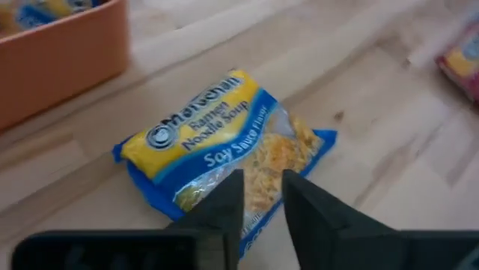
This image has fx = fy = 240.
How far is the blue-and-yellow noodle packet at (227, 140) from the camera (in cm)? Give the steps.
Real size: about 12.7 cm
Opposite edges: (167, 215), (267, 93)
Size in the image = sqrt((267 - 167)^2 + (215 - 93)^2) = 158 px
Distance from the camera = focal length * real size / size in the image = 240 * 12.7 / 158 = 19.3 cm
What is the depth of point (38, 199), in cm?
17.2
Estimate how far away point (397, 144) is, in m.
0.26
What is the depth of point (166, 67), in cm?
24.0
